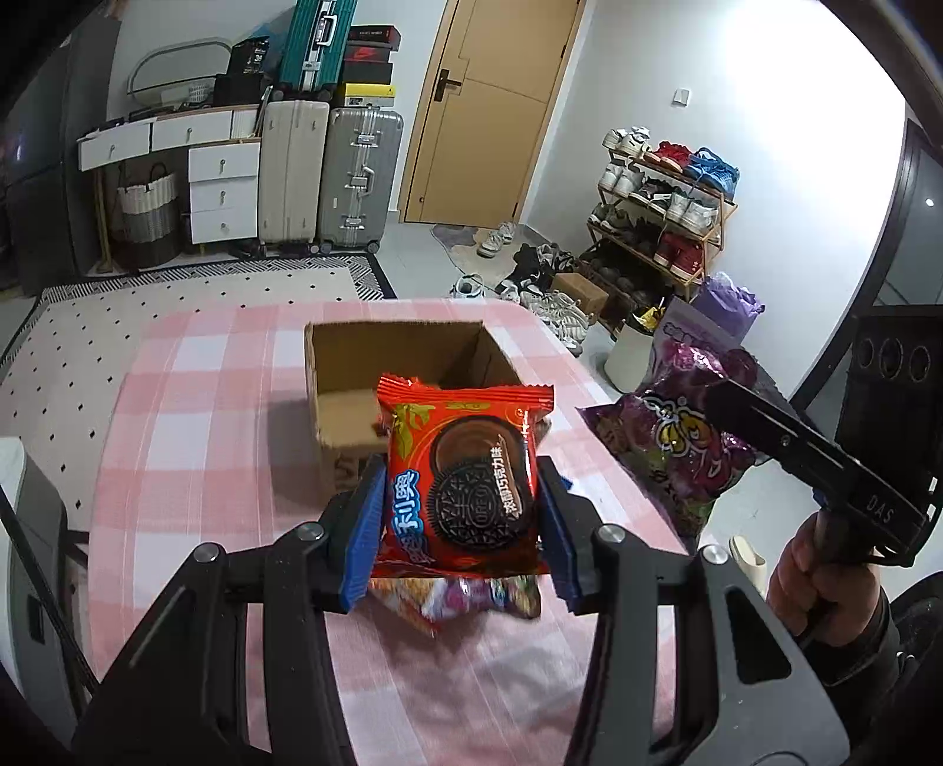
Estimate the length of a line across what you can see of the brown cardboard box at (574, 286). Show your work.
Real span ≈ 35.1 cm
Endpoints: (560, 273), (601, 310)
Span in the image = √((601 - 560)² + (310 - 273)²) = 55 px
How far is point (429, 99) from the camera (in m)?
2.421
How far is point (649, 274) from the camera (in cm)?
206.5
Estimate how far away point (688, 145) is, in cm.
179.1
